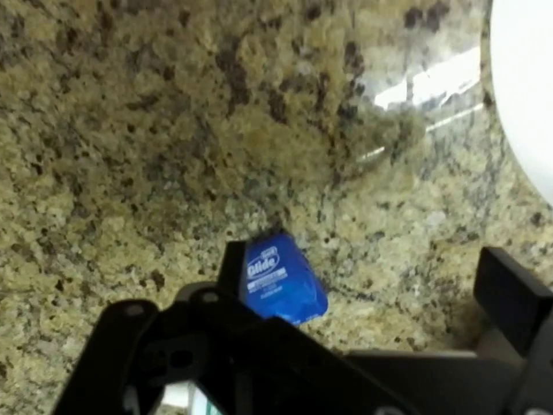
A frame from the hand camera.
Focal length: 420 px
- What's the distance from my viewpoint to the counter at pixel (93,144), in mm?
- Its depth is about 238 mm.
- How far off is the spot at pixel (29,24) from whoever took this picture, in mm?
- Around 216 mm.
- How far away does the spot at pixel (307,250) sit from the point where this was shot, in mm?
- 254 mm.
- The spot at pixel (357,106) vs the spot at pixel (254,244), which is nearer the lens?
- The spot at pixel (357,106) is the nearer one.
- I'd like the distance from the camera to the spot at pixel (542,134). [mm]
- 218 mm, roughly.
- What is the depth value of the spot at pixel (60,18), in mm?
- I'd estimate 214 mm.
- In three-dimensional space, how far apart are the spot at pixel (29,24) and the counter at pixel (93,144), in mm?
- They're about 65 mm apart.
